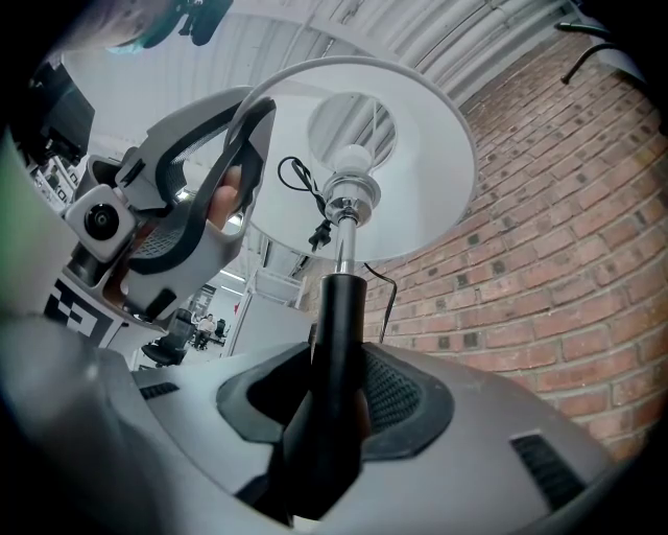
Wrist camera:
Tell me the distance from the viewpoint to point (x=376, y=328).
Answer: 0.7 m
Checking: how far is point (x=216, y=157) from my camera right now?
Answer: 1.5 m
If I'm looking through this camera, how far away is point (x=455, y=268)?
Answer: 0.4 m
Tell me the distance from the viewpoint to point (x=264, y=260).
Answer: 3.1 m
distance point (x=376, y=328) and point (x=264, y=260)
Answer: 2.9 m
